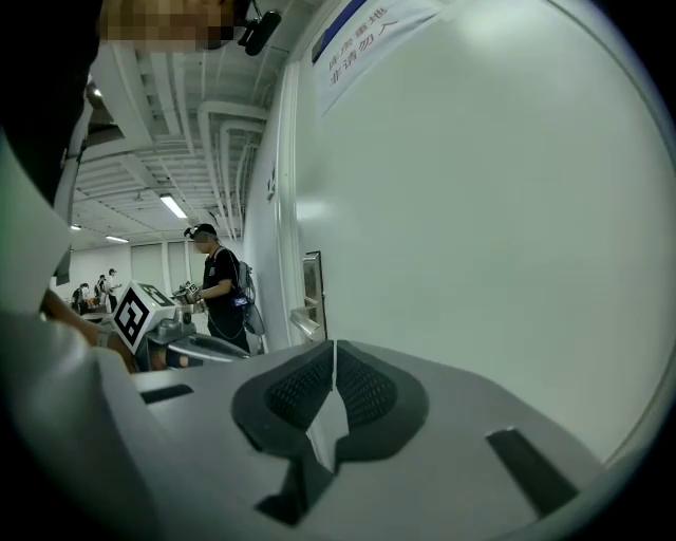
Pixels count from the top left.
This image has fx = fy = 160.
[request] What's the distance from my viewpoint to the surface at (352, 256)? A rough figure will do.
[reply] 23 cm
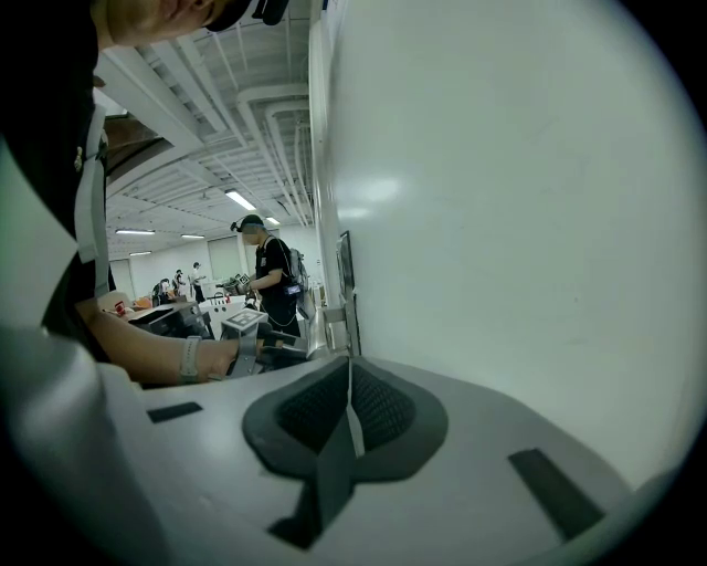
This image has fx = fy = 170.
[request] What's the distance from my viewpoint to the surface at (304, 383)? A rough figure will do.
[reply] 7 cm
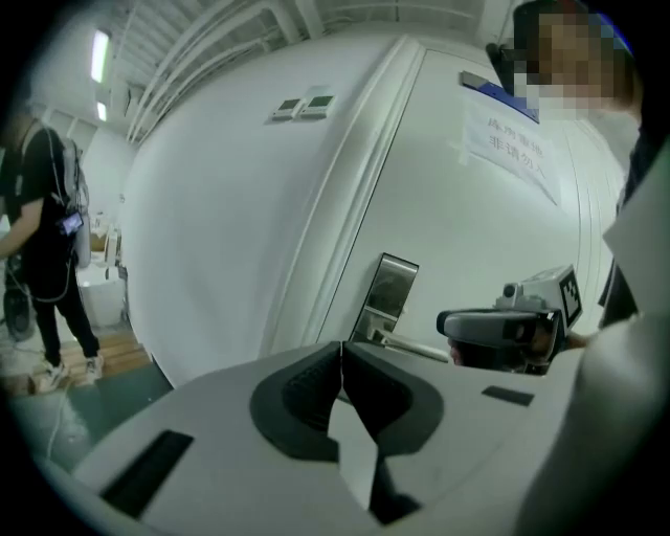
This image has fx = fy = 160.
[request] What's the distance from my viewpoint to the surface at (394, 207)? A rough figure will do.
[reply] 28 cm
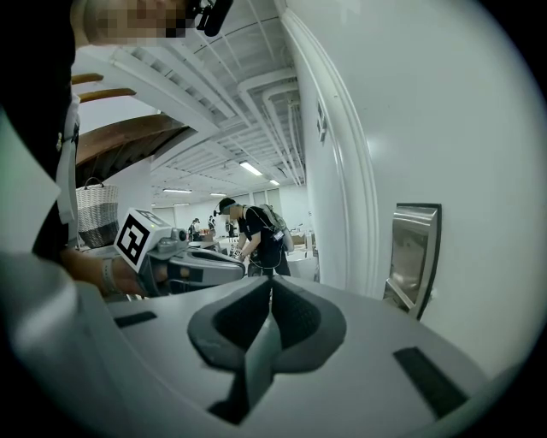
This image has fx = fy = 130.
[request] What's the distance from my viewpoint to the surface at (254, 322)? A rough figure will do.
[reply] 8 cm
